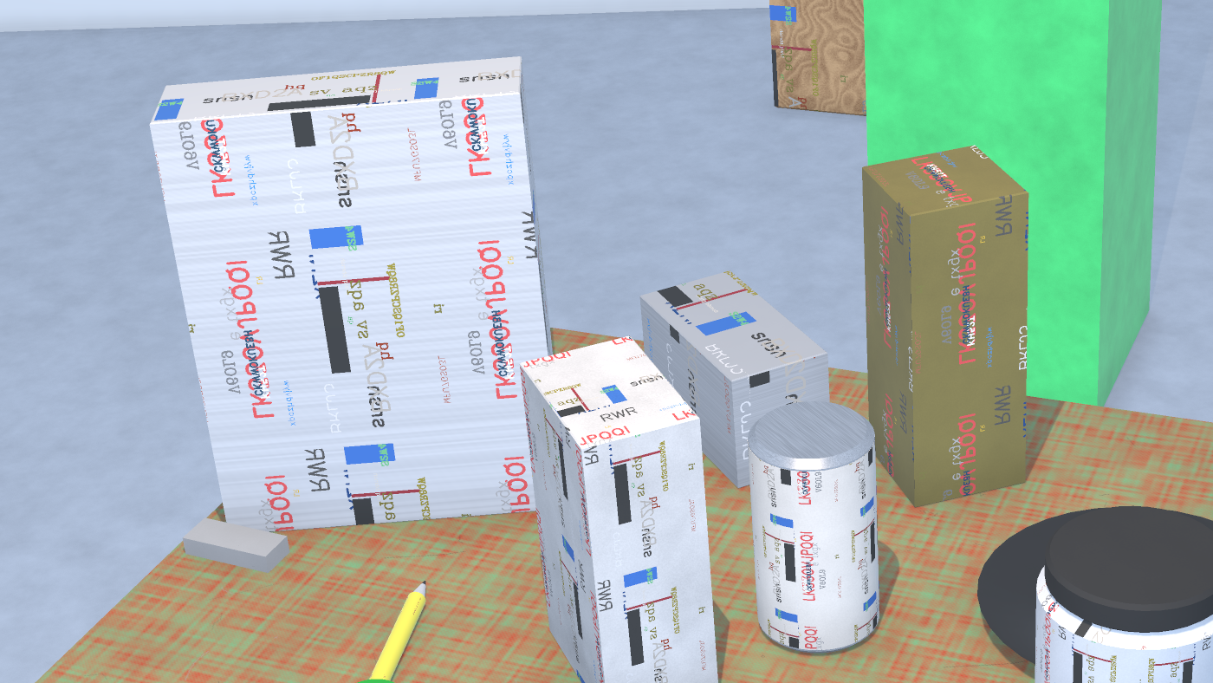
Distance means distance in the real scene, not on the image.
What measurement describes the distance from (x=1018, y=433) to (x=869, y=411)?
0.096m

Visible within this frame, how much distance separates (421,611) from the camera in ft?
4.069

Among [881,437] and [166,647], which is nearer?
[166,647]

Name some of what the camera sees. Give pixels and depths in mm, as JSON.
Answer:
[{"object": "box", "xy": [360, 288], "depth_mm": 1254}]

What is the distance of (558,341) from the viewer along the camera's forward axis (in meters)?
1.514

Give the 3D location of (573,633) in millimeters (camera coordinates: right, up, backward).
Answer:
(-18, -154, -1168)

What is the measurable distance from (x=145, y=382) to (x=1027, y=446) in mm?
1811

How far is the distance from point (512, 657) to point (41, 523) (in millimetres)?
1576

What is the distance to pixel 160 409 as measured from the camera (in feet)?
9.415

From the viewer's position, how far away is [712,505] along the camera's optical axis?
131.8 cm

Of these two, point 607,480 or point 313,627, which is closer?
point 607,480

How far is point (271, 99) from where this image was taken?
1.220 meters

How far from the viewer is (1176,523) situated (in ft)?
3.295

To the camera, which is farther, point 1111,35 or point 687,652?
point 1111,35

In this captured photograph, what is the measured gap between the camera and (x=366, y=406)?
129.1 centimetres

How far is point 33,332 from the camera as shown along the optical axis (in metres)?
3.092

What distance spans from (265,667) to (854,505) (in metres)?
0.336

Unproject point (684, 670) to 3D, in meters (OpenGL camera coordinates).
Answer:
(0.040, -0.169, -1.142)
